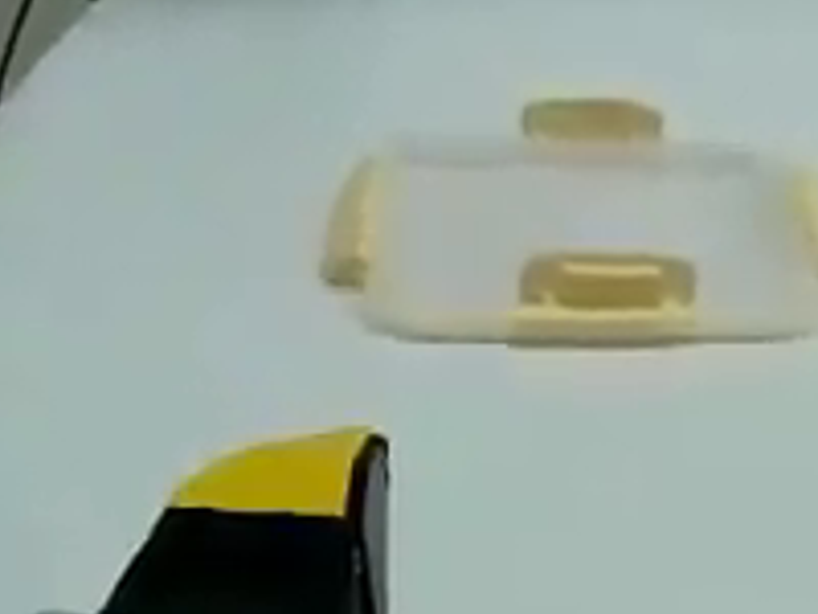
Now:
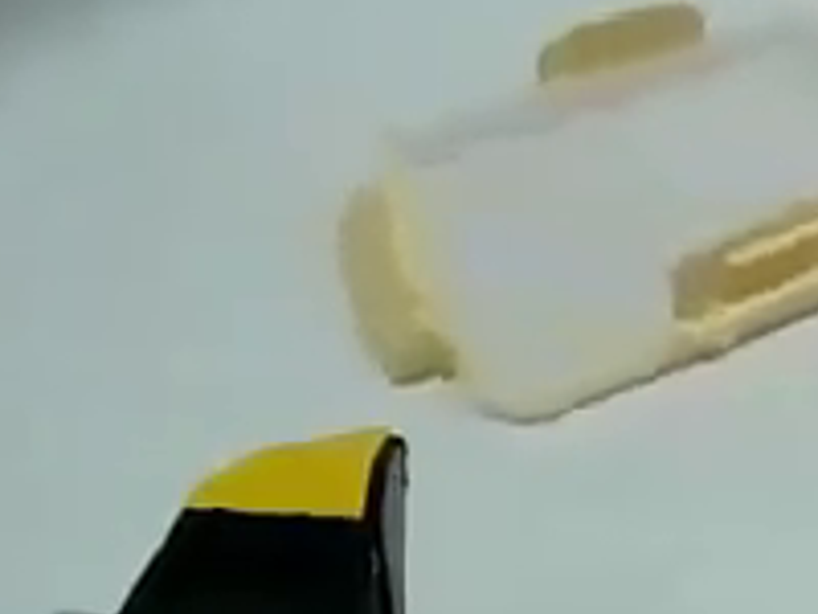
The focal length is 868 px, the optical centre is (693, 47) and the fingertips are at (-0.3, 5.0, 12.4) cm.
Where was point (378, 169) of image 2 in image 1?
[380, 154]
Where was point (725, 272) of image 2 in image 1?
[561, 278]
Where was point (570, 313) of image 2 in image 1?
[458, 283]
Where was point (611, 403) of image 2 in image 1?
[463, 347]
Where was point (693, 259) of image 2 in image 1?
[539, 260]
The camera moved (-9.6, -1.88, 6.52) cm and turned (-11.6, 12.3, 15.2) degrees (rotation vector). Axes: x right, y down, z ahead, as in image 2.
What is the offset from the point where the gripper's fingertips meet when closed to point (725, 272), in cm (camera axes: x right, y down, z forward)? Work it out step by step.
In image 1: (561, 278)
Lens distortion: small
With the camera's turn undone = (561, 278) rotated by (11.6, -12.3, -15.2) degrees = (416, 157)
Disparity in x = 416 - 725 = -309 px
Pixels from centre = 416 - 693 = -277 px
Depth = (focal length * move right - pixels from centre * move ahead) / disparity = (868 * (-9.6) - (-277) * 6.52) / (-309) = (-8332.8 - (-1806.04)) / (-309) = -6526.76 / (-309) = 21.1 cm
Right of the camera = (x - centre x) * depth / focal length = (725 - 693) * 21.1 / 868 = 0.8 cm
Down from the camera = (y - centre y) * depth / focal length = (272 - 47) * 21.1 / 868 = 5.5 cm
From the fingertips = (right, down, depth) - fingertips = (0.8, 5.5, 21.1) - (-0.3, 5.0, 12.4) = (1.1, 0.5, 8.7) cm
Between the fingers? no
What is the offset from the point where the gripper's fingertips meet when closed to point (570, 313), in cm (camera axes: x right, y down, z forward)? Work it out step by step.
In image 1: (458, 283)
Lens distortion: significant, but it mostly cancels in the depth
With the camera's turn undone = (458, 283) rotated by (11.6, -12.3, -15.2) degrees = (311, 194)
Disparity in x = 311 - 570 = -259 px
Pixels from centre = 311 - 693 = -382 px
Depth = (focal length * move right - pixels from centre * move ahead) / disparity = (868 * (-9.6) - (-382) * 6.52) / (-259) = (-8332.8 - (-2490.64)) / (-259) = -5842.16 / (-259) = 22.6 cm
Right of the camera ≈ -3.3 cm
Down from the camera ≈ 7.2 cm
From the fingertips = (right, down, depth) - fingertips = (-3.3, 7.2, 22.6) - (-0.3, 5.0, 12.4) = (-3.0, 2.2, 10.2) cm
Between the fingers? no
